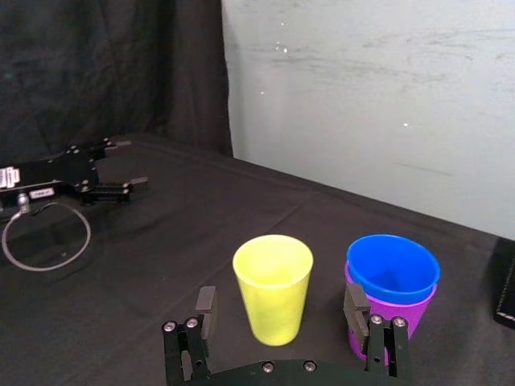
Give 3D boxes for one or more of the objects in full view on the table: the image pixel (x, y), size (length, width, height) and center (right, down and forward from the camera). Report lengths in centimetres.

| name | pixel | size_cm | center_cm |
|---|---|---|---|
| yellow cup | [272, 272] | [6.3, 6.1, 8.2] | [1.5, 9.0, 27.5] |

